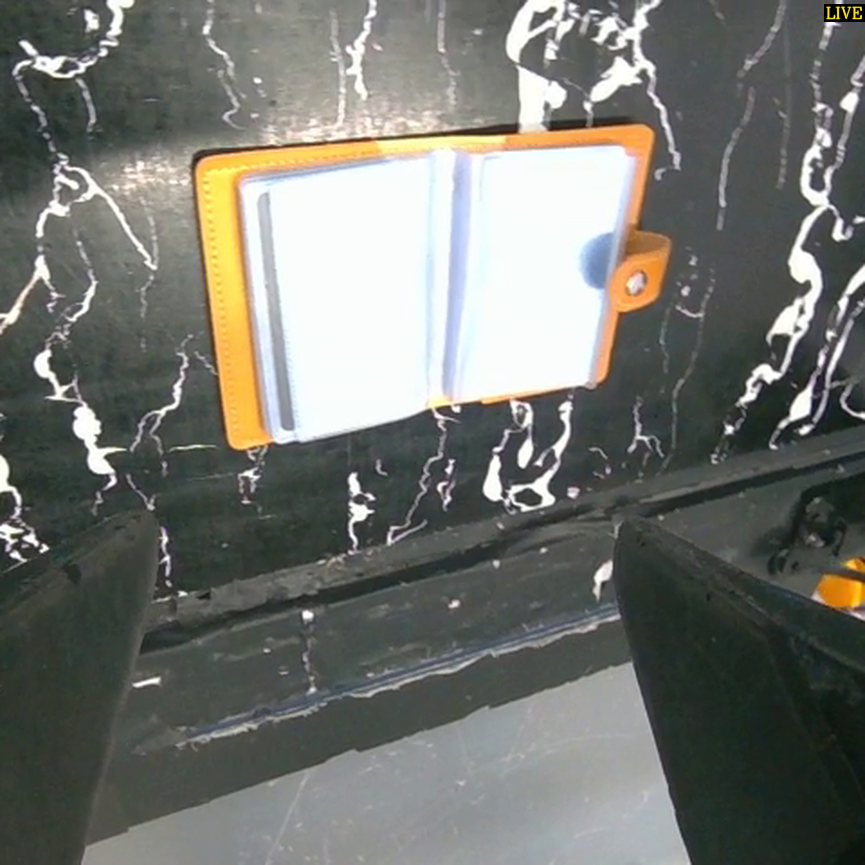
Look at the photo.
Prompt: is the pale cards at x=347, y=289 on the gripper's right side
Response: Nope

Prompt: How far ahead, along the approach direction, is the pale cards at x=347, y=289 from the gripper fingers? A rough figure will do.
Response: 12 centimeters

